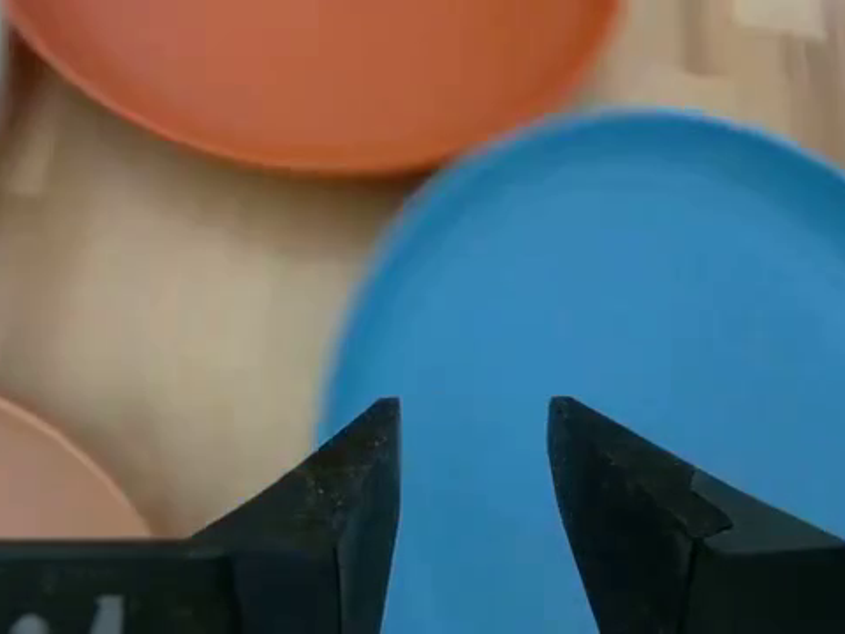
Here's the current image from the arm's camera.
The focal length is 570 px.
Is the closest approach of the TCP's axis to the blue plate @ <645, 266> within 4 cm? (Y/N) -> N
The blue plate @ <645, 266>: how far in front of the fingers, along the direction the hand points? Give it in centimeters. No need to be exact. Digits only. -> 8
